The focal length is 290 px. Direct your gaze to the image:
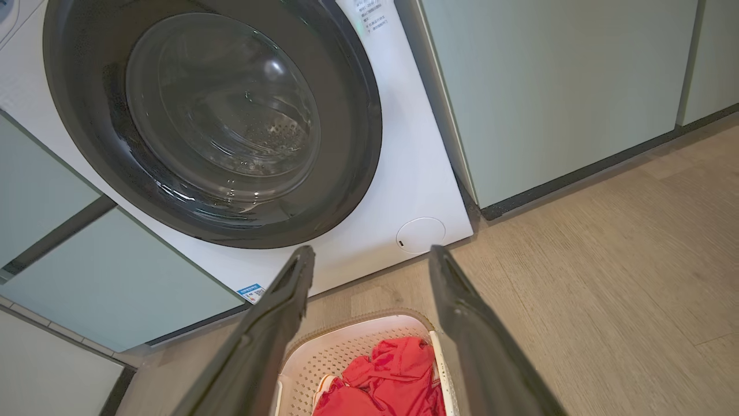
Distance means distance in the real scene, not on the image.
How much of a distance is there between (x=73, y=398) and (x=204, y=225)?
2.698 ft

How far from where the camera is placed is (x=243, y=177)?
546mm

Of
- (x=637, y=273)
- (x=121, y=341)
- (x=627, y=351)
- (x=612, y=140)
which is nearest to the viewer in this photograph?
(x=627, y=351)

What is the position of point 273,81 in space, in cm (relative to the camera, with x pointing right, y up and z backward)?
(-14.3, 19.3, -43.8)

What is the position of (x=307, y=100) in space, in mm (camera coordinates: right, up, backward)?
(-93, 167, -449)

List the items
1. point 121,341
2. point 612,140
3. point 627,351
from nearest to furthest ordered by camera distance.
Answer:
point 627,351 < point 612,140 < point 121,341

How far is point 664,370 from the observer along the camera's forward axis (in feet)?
1.22

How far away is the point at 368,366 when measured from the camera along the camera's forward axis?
49.9cm

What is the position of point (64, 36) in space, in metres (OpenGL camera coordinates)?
(-0.386, 0.218, -0.340)

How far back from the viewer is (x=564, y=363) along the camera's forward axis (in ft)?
1.43

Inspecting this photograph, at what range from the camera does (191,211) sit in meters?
0.55

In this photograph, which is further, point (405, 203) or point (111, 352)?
point (111, 352)

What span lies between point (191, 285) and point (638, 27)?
1057 mm

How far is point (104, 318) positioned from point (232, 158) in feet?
2.31

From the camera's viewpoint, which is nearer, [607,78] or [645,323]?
[645,323]

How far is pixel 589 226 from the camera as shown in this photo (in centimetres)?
57.6

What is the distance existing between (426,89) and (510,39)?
14.6cm

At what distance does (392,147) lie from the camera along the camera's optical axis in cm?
50.9

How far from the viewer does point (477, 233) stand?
69.3 cm

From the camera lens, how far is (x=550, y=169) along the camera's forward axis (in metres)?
0.58

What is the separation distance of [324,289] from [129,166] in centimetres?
49.0

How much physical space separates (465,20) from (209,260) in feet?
2.25
